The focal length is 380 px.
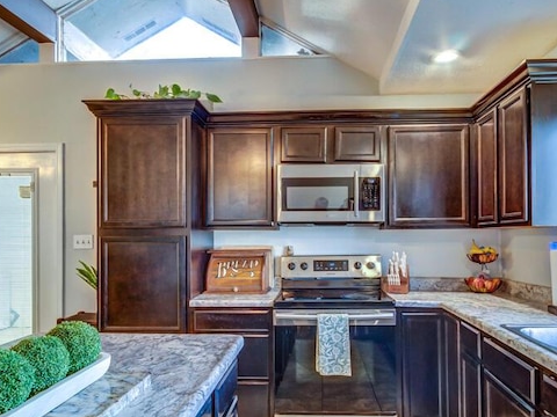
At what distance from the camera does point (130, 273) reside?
2556 mm

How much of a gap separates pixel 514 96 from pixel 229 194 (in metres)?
1.90

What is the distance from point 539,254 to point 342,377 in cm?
145

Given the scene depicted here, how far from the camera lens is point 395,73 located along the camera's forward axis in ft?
8.53

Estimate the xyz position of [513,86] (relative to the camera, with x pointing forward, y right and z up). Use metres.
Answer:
(1.98, 1.27, 0.66)

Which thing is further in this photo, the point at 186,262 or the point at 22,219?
the point at 22,219

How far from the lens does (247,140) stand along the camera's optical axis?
110 inches

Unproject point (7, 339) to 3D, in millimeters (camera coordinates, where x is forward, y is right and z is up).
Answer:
(3258, -2215, -1088)

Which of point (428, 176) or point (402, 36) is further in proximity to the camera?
point (428, 176)

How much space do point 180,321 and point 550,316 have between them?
2.14 meters

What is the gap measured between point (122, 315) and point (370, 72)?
2.53 m

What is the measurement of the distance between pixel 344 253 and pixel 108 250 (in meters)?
1.68

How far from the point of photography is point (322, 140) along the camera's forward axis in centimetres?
275

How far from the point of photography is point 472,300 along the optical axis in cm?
233

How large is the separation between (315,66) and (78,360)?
277cm

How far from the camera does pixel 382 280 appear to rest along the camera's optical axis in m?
2.81

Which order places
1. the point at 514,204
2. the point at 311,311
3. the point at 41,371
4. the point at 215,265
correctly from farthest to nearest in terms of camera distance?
the point at 215,265, the point at 311,311, the point at 514,204, the point at 41,371

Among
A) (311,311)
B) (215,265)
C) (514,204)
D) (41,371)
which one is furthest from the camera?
(215,265)

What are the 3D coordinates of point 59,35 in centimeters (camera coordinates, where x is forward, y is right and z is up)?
(340, -183, 146)

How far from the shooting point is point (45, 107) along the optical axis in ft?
11.0

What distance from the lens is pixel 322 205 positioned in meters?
2.70

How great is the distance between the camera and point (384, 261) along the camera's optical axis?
292 cm
